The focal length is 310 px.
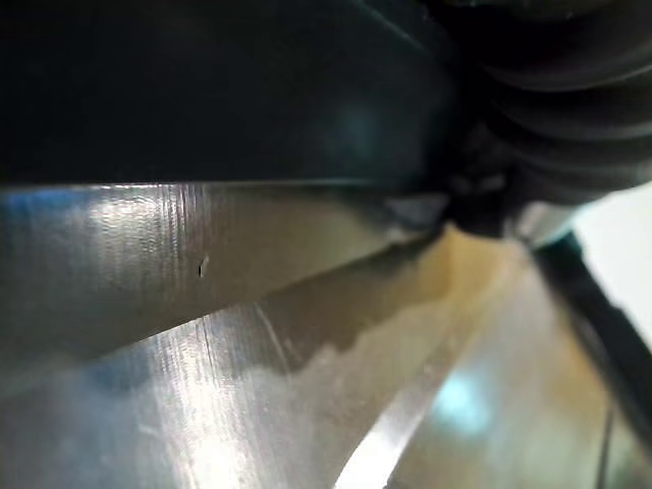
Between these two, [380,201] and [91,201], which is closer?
[91,201]

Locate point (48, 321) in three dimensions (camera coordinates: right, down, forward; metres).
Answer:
(-0.034, 0.008, 0.037)

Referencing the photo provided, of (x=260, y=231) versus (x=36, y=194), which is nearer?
(x=36, y=194)

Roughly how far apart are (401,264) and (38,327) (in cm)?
8.0

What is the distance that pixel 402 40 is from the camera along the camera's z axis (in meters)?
0.064

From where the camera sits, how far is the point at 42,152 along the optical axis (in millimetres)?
36

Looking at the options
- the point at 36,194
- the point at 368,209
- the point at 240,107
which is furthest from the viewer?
the point at 368,209

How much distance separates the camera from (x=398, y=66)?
73 millimetres

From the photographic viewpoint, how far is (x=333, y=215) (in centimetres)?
7.3

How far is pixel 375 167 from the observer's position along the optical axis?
0.264 feet

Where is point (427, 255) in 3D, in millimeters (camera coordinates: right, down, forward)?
(30, 1, 102)

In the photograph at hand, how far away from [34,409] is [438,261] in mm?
111

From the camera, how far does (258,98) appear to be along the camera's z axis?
0.060 metres

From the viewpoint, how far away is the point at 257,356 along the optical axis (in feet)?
0.218

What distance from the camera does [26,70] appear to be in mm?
32

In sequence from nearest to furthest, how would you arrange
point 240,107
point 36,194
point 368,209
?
1. point 36,194
2. point 240,107
3. point 368,209

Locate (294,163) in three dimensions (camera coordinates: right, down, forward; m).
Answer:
(-0.009, -0.019, 0.065)

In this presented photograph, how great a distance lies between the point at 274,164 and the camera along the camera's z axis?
0.204ft

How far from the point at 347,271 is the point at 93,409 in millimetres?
54

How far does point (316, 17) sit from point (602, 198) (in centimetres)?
6.9

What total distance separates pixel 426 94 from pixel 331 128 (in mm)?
24

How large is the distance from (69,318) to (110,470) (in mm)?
22

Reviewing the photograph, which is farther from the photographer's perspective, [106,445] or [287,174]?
[287,174]
